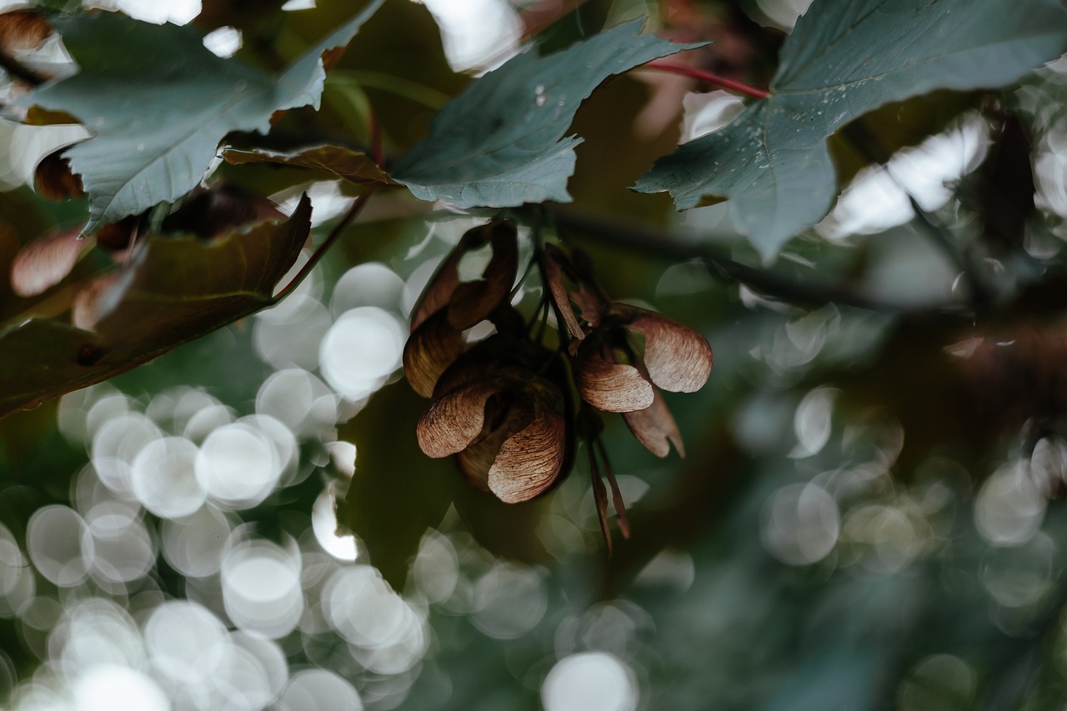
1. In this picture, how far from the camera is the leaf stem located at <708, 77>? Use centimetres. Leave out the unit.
26.8
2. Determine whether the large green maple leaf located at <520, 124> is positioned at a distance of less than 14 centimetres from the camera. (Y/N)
N
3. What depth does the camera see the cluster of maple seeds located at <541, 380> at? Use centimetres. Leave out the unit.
23.9
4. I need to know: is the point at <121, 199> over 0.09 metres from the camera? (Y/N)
Y
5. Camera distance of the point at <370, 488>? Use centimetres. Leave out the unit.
35.4
